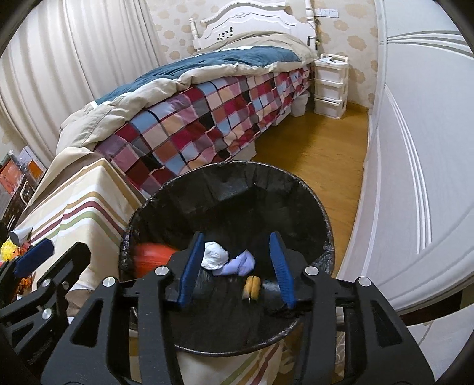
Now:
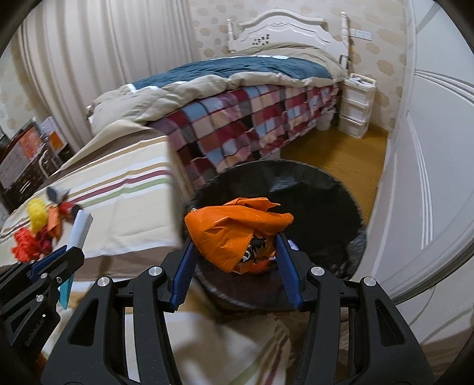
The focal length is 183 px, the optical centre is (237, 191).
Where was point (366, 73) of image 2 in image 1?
[337, 52]
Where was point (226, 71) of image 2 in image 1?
[176, 72]
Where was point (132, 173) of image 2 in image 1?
[69, 207]
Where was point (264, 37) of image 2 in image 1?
[227, 30]
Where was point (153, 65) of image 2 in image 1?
[120, 77]
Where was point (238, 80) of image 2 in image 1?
[188, 78]
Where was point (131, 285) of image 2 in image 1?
on the gripper
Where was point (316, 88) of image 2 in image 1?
[283, 73]
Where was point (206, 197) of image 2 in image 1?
[146, 219]
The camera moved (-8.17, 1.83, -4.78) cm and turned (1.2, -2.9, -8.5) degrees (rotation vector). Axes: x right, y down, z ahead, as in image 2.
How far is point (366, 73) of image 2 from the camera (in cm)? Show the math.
In image 1: (337, 52)
Lens distortion: too large to triangulate
Depth ≈ 118.8 cm
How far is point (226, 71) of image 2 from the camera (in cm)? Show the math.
In image 1: (176, 72)
Lens distortion: too large to triangulate
Depth ≈ 57.2 cm
